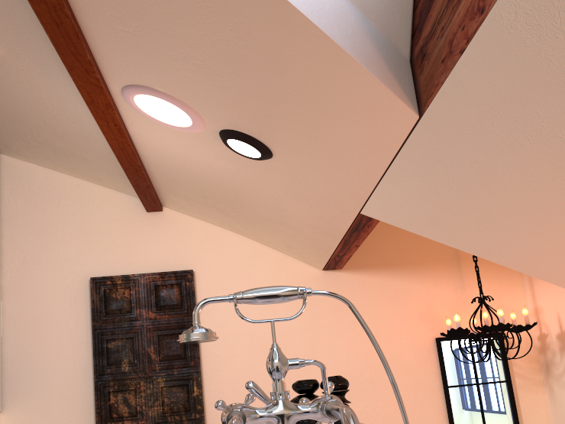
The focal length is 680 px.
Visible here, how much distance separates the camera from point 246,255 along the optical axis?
4.45m

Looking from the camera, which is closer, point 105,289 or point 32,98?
point 32,98

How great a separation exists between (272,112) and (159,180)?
1656mm

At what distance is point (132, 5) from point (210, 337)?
129 centimetres

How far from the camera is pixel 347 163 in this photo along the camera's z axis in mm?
2529

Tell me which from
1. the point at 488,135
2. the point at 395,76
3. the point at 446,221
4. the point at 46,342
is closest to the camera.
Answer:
the point at 488,135

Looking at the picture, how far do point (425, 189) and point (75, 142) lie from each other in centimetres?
220

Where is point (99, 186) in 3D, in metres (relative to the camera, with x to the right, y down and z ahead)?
(-1.21, -0.17, 4.54)

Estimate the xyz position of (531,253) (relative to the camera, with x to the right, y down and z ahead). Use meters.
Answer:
(0.75, 0.12, 2.00)

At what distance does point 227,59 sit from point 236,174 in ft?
3.73

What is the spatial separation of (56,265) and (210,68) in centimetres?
255

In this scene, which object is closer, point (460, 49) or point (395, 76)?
point (460, 49)

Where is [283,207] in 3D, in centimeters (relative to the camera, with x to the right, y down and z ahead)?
(1, -2, 345)

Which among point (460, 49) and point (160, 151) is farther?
point (160, 151)

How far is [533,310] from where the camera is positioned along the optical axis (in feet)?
14.3

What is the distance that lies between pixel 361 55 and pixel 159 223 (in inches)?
113

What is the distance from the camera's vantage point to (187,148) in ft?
10.4

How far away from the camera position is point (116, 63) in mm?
2523

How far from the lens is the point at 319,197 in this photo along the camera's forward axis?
3044 millimetres

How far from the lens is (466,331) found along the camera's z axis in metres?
3.86

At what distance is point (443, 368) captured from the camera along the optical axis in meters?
4.29

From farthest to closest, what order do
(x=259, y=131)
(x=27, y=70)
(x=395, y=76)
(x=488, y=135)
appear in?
(x=27, y=70) → (x=259, y=131) → (x=395, y=76) → (x=488, y=135)

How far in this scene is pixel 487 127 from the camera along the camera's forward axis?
1719mm
